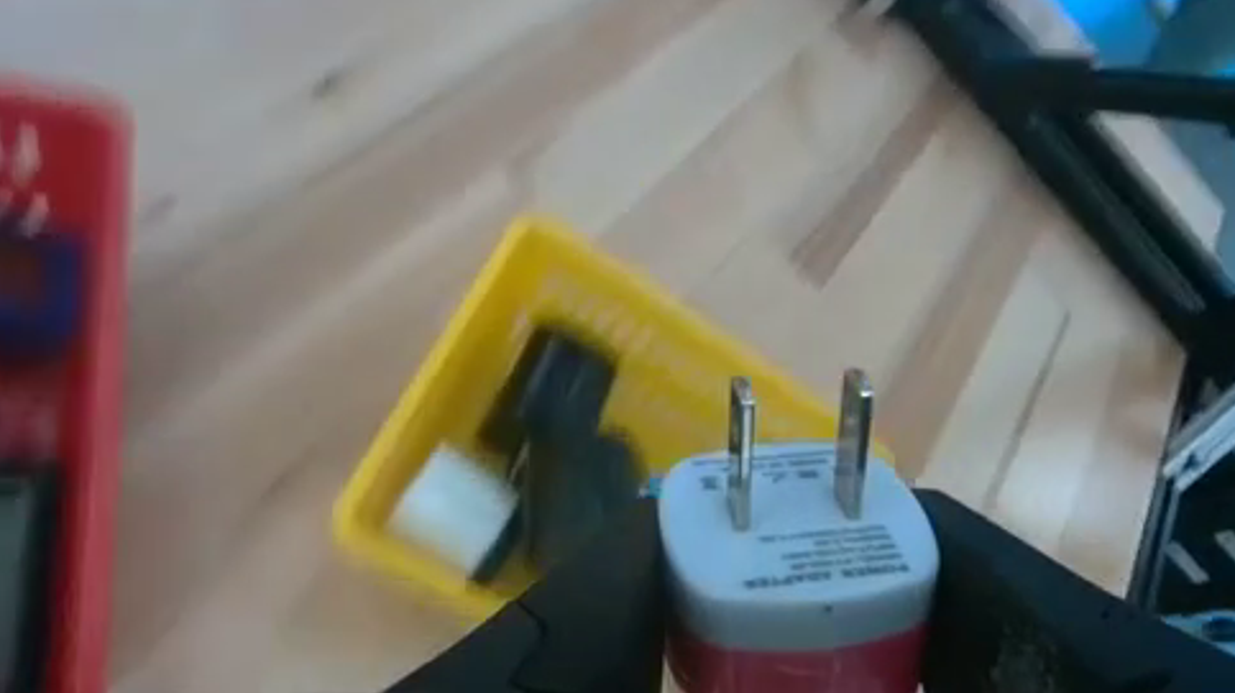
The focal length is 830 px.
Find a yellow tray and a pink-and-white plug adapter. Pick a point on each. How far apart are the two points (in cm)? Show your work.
Yellow tray: pixel (548, 282), depth ≈ 26.7 cm
Pink-and-white plug adapter: pixel (793, 522), depth ≈ 9.7 cm
Gap across the image ≈ 8.1 cm
Depth gap = 26.7 - 9.7 = 17.0 cm
Distance = sqrt(gap across the image^2 + depth gap^2) = sqrt(8.1^2 + 17.0^2) = 18.8 cm
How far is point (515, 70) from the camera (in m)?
0.34
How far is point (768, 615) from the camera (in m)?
0.09
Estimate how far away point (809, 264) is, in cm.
39.3
